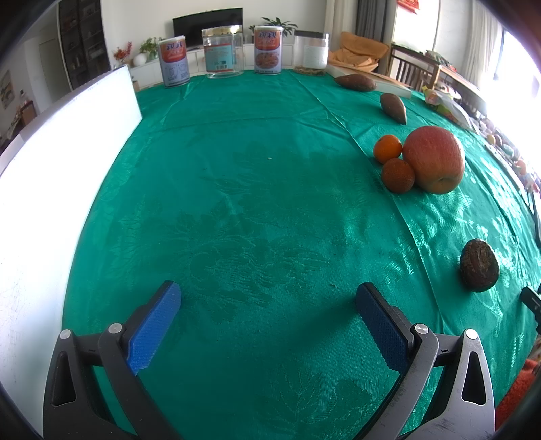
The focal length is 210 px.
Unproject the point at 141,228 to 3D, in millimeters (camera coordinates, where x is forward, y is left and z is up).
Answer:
(134, 94, -3)

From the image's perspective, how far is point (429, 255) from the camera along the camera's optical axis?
0.401 feet

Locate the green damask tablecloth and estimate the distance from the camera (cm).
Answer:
(237,190), 15.7 cm

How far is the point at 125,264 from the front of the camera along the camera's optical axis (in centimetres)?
11.7

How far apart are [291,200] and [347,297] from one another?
0.078 m

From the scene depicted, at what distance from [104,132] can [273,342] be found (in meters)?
0.262

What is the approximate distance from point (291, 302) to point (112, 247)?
0.434 feet

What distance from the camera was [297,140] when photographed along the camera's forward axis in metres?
0.201

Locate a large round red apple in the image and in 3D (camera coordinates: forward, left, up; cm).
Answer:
(434, 158), at (12.6, -13.9, 5.5)

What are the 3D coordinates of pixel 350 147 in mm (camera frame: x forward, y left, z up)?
(198, -87, 81)

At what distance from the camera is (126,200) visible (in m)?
0.152

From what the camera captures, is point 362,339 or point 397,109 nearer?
point 362,339

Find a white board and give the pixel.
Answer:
[51,176]

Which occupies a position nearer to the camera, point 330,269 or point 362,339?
point 362,339

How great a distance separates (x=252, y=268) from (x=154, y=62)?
2.926m

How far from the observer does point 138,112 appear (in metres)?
0.238

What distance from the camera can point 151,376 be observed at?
7.8 cm

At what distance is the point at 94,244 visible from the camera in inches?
4.90

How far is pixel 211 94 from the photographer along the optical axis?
11.59 inches

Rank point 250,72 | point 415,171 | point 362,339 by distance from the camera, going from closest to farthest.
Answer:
point 362,339
point 415,171
point 250,72
